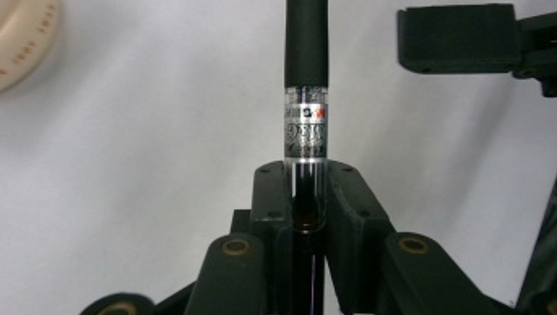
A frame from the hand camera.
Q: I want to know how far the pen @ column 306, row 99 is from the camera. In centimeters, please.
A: about 9.2 cm
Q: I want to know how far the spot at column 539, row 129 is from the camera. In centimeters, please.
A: about 21.9 cm
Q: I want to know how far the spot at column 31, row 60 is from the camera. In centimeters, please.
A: about 17.9 cm
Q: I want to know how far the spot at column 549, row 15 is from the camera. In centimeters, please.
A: about 12.7 cm
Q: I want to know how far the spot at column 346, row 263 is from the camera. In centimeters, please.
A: about 8.0 cm
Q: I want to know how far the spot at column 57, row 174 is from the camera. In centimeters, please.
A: about 18.0 cm
